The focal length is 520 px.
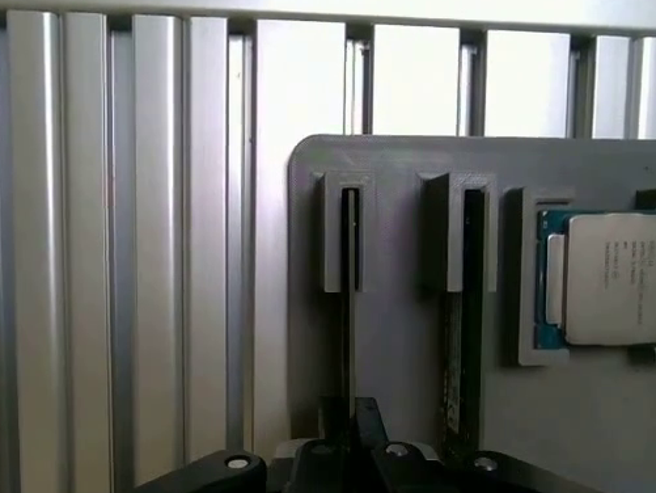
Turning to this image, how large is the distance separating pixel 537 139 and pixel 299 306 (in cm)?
9.8

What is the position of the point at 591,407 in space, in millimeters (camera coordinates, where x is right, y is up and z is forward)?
(92, -56, 180)

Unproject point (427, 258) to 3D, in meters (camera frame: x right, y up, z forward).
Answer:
(0.032, -0.004, 0.167)

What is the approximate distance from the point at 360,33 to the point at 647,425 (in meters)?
0.171

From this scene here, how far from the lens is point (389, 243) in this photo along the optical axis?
17.2cm

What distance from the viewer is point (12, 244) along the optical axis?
0.168 m

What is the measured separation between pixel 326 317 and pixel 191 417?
0.189ft

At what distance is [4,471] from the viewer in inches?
6.53

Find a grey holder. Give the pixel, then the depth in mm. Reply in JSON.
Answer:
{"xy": [394, 390], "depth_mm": 172}

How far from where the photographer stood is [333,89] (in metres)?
0.177

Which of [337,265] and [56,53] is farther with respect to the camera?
[56,53]

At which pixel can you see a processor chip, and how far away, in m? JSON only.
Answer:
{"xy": [614, 279], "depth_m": 0.165}

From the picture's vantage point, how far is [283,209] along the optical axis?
17.4 centimetres

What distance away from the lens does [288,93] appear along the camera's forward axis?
17.6 centimetres

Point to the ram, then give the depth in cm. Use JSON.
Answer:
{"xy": [350, 252], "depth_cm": 14.6}

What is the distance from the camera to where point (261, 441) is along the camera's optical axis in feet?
0.566

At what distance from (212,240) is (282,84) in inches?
2.26

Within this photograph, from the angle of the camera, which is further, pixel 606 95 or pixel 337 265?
pixel 606 95

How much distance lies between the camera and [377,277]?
172 mm
